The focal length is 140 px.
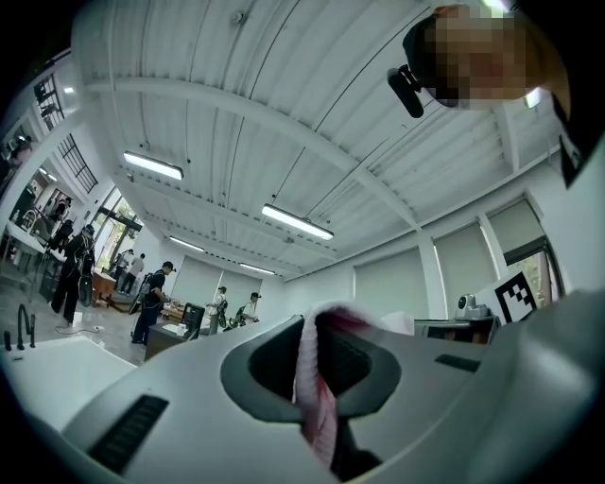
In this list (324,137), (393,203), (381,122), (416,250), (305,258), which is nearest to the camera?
(381,122)

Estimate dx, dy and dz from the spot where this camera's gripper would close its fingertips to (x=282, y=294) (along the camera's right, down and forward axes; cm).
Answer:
(-84.8, 176.5, 475.2)

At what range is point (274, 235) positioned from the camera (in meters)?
2.810

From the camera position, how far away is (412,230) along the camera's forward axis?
223.4 cm

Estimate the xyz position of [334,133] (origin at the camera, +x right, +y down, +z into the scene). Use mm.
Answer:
(291, -1133, 1251)

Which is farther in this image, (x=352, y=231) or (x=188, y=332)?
(x=352, y=231)

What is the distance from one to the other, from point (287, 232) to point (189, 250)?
12.346 ft

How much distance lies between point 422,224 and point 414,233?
0.331 m

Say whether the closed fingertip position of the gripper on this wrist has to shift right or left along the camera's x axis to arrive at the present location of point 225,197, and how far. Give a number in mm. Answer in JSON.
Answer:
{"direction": "left", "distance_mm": 1412}

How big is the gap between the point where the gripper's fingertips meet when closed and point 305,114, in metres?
1.643

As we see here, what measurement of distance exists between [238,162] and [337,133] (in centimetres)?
127.1

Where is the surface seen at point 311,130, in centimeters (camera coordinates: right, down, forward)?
(5.5, -112.6, 121.5)

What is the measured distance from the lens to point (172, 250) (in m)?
3.756

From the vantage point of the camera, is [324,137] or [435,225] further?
[435,225]

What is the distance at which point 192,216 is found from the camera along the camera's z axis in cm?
288.6

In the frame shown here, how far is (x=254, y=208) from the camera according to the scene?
244.2 cm

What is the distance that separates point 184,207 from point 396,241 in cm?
454.8

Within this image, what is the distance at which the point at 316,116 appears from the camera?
1.119 meters

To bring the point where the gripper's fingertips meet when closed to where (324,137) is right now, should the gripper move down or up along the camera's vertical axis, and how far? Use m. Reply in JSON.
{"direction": "up", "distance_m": 1.171}

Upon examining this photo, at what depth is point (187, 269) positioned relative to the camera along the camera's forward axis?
12.877 feet

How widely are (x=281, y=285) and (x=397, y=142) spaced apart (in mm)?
4922

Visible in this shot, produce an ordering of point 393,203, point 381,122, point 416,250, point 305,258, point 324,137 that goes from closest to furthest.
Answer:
point 381,122
point 324,137
point 393,203
point 416,250
point 305,258

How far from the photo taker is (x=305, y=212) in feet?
7.821

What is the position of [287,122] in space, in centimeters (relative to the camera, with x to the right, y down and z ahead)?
(-16.9, -113.3, 109.8)

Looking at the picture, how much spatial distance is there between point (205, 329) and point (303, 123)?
18.602 ft

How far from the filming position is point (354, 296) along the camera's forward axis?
2970 mm
